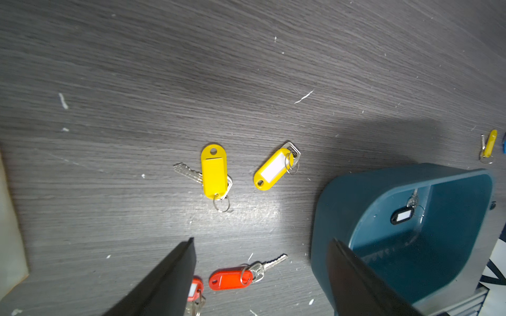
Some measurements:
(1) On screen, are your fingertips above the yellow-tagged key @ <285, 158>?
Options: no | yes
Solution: no
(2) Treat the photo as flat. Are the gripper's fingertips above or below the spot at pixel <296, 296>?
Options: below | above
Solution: above
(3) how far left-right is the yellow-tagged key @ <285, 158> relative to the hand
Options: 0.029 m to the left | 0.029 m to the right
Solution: 0.029 m to the right
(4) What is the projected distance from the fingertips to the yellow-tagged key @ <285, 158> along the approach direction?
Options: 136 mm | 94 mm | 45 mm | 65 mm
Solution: 94 mm
